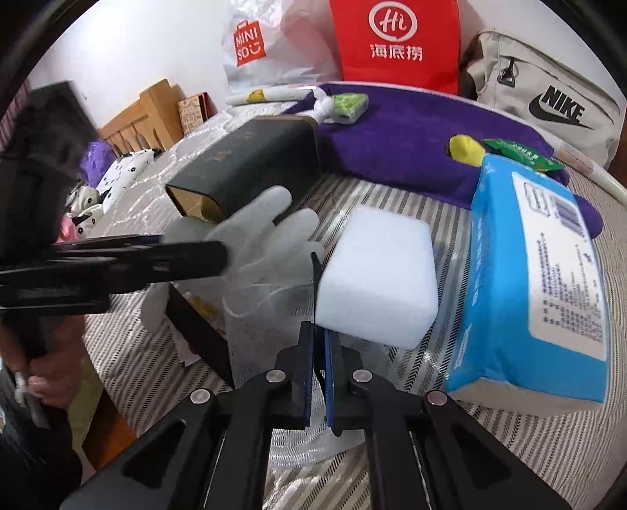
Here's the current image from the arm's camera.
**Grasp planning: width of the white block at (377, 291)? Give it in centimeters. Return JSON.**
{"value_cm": 4.8}

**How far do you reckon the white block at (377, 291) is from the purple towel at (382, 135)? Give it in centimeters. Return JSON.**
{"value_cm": 23.7}

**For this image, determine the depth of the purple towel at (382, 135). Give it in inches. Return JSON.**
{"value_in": 9.9}

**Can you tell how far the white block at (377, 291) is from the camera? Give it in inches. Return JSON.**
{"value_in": 3.5}

